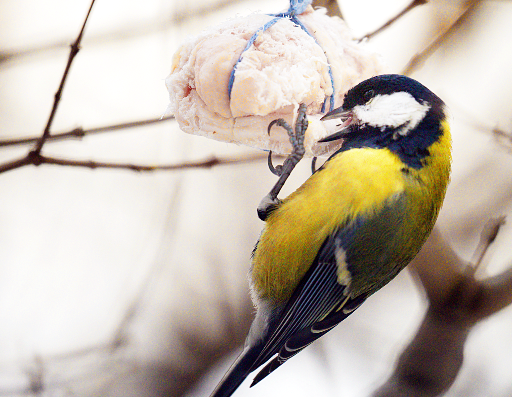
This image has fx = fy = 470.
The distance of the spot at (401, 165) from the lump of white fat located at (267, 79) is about 4.5 cm.
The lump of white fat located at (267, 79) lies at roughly 11.8 cm from the camera.
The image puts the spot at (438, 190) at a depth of 13.3 cm.
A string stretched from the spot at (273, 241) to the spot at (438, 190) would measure 5.1 cm.
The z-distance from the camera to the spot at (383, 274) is 13.9 cm.
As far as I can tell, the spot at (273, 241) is 14.6 cm from the camera.
